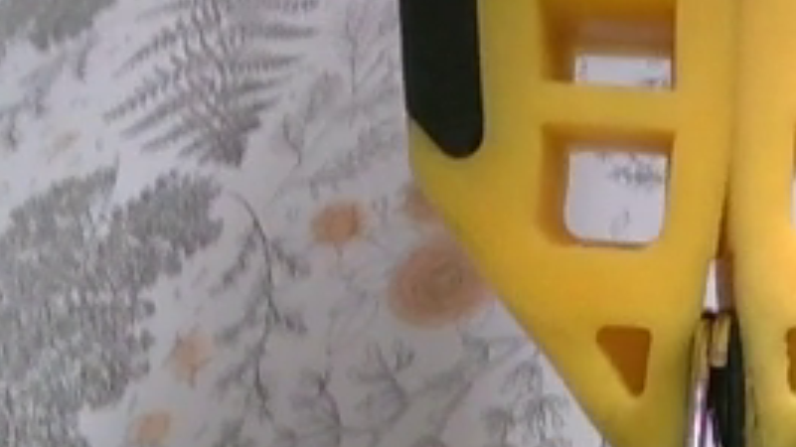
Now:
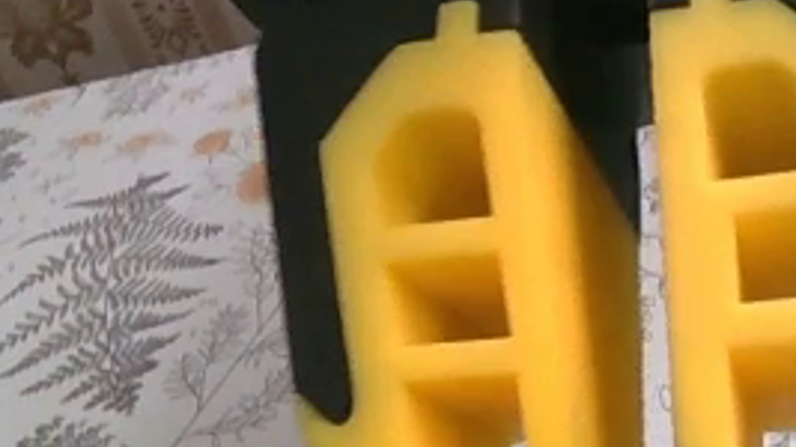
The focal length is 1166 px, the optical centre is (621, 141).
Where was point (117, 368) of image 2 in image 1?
[226, 126]
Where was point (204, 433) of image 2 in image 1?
[304, 183]
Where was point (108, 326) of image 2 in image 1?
[217, 90]
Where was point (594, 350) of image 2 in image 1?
moved
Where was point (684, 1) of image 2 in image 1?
moved
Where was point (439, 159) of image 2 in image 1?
moved
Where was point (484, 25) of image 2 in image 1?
moved
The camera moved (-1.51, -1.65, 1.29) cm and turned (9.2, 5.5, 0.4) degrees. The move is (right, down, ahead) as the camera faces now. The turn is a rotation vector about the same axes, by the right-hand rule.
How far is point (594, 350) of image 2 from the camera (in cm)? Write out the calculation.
Match in image 1: it moved, so can't triangulate
Estimated depth ≈ 10.9 cm
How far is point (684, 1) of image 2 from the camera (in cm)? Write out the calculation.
Match in image 1: it moved, so can't triangulate
Estimated depth ≈ 10.1 cm
